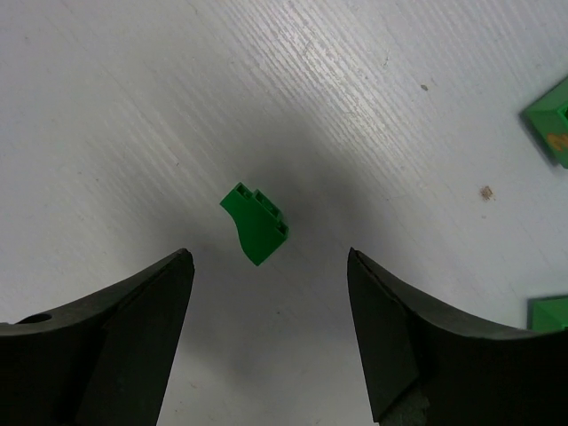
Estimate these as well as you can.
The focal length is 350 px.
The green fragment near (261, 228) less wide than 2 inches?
Yes
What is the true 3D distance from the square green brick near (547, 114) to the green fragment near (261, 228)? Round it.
As the crow flies, the square green brick near (547, 114) to the green fragment near (261, 228) is 5 inches.
